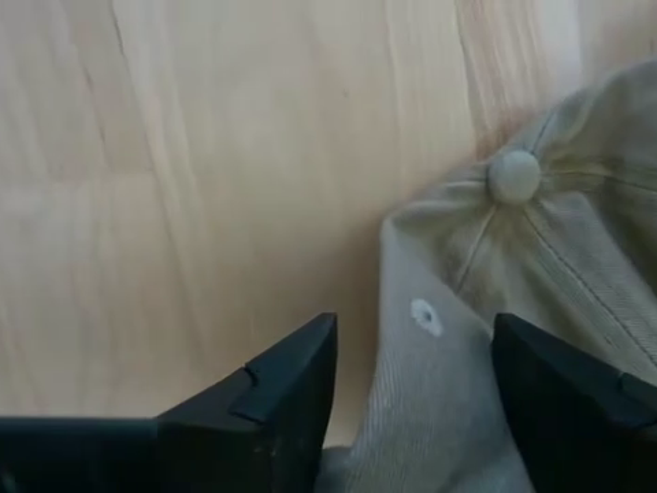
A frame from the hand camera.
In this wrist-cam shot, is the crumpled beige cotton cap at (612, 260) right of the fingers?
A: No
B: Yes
B
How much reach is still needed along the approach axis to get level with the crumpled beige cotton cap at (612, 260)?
0.018m
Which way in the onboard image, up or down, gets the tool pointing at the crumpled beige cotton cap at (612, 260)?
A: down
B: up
B
